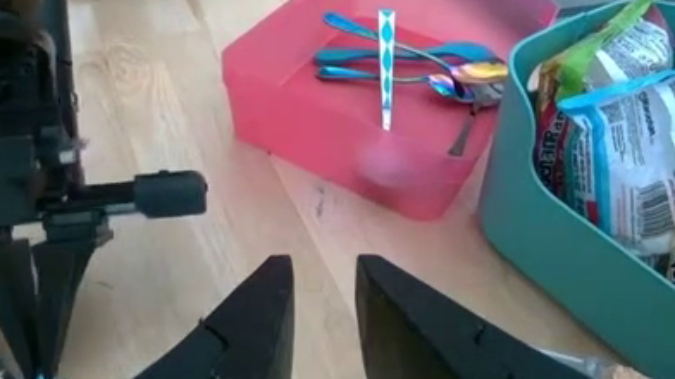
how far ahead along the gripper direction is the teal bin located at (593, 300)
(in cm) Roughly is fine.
In the pointing direction, the distance still to close between the jaws and the teal bin located at (593, 300) is 17 centimeters.
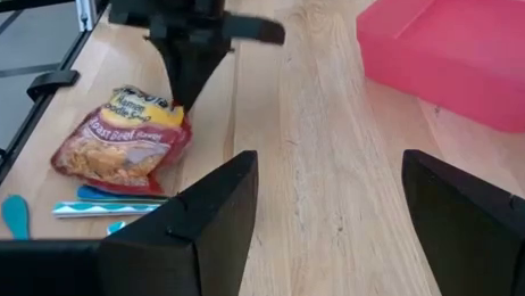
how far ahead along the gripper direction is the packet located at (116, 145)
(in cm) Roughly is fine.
In the pointing direction, the distance still to close between the jaws and the packet located at (116, 145) is 20 centimeters.
